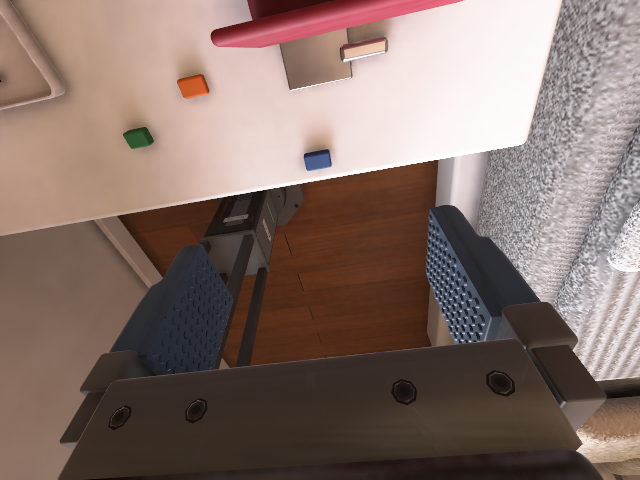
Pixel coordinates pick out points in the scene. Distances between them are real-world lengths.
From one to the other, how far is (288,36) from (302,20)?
0.052 m

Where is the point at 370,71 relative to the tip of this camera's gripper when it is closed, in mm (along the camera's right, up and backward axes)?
(56, 195, -190)

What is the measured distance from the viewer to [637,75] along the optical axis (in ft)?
1.557

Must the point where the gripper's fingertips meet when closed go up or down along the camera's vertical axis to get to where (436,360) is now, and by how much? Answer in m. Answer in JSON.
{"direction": "down", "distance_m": 0.016}

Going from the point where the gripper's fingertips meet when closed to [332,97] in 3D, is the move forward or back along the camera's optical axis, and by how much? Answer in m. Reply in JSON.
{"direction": "forward", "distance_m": 0.206}

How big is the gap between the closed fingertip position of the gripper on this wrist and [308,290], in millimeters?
1585

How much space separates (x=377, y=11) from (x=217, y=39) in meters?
0.087

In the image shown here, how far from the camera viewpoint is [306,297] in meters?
1.727

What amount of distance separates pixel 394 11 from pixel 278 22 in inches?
3.29

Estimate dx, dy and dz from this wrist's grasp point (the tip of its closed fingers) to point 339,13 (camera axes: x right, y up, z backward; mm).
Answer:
(10, 124, -16)

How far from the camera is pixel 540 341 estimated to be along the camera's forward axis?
6.4 cm

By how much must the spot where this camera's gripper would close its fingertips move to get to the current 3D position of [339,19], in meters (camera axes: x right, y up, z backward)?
(0.011, 0.125, -0.022)

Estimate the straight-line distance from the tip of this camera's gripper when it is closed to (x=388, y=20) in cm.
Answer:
29.0

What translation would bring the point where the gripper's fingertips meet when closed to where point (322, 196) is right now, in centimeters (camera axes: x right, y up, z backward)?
(1.2, 20.4, -117.5)

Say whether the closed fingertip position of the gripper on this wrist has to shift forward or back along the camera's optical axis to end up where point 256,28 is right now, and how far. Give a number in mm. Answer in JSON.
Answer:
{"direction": "forward", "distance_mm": 20}

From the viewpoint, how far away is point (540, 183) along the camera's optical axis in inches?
26.75

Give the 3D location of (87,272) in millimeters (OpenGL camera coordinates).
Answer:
(-937, -131, -1171)

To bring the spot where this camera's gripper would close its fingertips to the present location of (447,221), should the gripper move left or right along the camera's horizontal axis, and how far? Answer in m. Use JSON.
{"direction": "right", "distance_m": 0.046}

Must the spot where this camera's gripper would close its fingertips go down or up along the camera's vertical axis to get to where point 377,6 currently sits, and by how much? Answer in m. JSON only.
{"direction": "up", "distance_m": 0.126}

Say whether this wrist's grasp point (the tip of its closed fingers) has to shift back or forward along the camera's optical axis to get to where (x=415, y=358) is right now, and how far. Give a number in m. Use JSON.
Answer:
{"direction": "back", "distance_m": 0.070}
